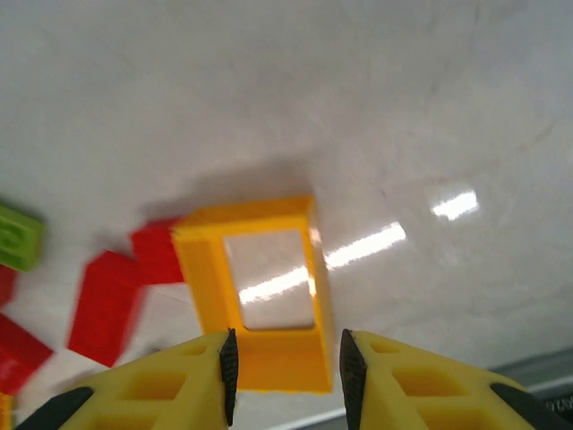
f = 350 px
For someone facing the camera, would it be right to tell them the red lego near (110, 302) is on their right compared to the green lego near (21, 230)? no
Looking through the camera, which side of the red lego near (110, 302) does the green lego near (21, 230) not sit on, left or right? right
